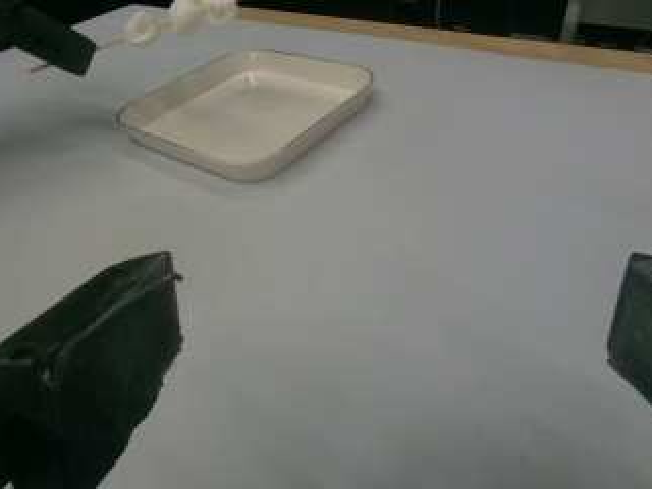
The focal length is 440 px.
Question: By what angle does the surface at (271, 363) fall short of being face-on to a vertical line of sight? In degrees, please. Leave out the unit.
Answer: 0

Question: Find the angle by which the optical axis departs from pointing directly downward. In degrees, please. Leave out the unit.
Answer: 47

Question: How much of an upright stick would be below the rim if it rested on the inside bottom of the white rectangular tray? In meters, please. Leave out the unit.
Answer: 0.017

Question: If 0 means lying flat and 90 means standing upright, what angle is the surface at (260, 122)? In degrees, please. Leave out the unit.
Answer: 1

